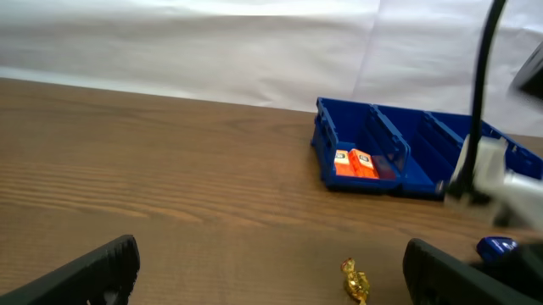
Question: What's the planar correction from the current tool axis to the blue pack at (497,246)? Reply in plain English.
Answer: The in-plane displacement from the gripper axis to the blue pack at (497,246) amounts to 10 inches right and 6 inches down.

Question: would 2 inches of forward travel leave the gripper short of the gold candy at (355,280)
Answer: Yes

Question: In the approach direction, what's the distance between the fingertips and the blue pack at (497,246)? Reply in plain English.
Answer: Still 6 inches.

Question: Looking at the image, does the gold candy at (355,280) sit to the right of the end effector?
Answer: Yes

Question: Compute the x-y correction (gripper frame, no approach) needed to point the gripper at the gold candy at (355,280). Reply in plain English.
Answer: To line the gripper up with the gold candy at (355,280) in its own frame, it should move 3 inches right and 6 inches down.

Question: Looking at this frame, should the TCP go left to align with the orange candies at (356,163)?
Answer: No

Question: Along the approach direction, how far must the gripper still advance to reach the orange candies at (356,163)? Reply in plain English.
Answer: About 12 inches, forward only.

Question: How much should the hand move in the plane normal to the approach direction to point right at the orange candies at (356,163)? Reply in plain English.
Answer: It's 5 inches right and 5 inches down in the gripper's frame.

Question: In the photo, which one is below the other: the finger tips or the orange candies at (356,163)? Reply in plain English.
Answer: In the photo, the finger tips are below the orange candies at (356,163).

